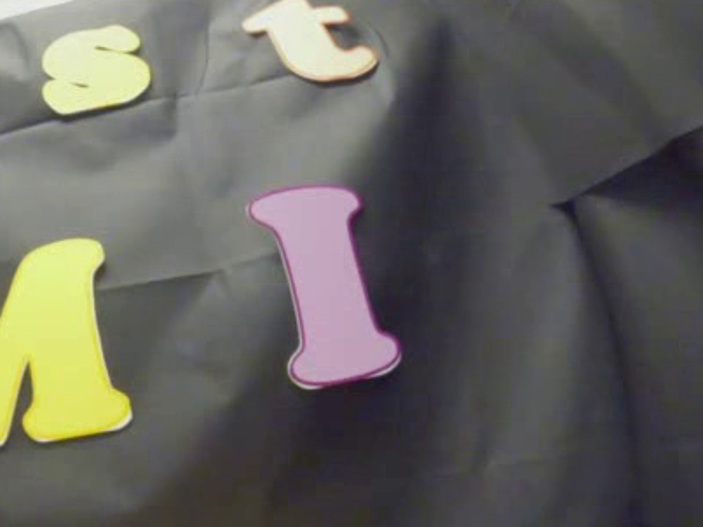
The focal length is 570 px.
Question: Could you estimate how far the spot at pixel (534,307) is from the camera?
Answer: I'd estimate 79.2 cm.

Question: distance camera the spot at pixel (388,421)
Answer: About 71.5 cm.

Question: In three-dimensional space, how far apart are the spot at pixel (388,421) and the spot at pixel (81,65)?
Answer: About 91.5 cm apart.

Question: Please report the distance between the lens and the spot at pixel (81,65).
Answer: 96.5 cm.

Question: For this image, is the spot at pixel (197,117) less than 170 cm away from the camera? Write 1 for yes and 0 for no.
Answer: 1

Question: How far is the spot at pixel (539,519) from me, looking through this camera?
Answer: The camera is 68.2 cm from the spot at pixel (539,519).

